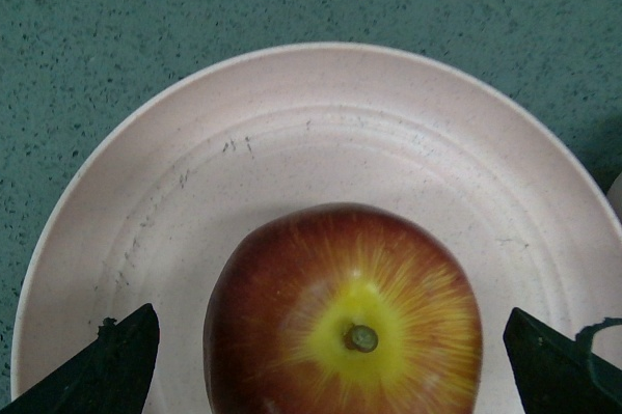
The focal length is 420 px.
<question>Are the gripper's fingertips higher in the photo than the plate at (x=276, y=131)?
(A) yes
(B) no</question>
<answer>B</answer>
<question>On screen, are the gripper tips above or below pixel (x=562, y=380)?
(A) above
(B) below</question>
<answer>A</answer>
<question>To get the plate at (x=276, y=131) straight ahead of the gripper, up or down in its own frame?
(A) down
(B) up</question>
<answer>B</answer>
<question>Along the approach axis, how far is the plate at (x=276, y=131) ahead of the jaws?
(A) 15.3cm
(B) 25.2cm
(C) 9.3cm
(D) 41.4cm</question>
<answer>C</answer>
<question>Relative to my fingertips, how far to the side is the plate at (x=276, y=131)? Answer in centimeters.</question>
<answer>left by 1.5cm</answer>
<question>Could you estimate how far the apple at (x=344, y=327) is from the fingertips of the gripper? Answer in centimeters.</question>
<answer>0.9cm</answer>
